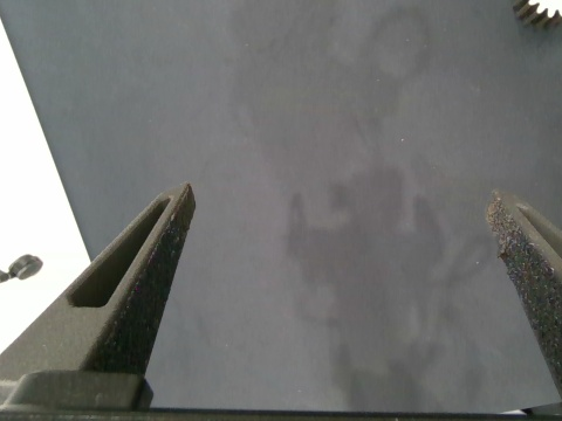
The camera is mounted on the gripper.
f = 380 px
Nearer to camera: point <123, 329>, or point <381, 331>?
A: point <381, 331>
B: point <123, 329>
B
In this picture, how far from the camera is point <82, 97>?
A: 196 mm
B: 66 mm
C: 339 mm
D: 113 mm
C
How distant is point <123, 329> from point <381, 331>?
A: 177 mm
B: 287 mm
B
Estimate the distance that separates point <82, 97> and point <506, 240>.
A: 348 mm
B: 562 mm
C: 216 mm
A
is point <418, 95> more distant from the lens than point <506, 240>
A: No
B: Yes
B
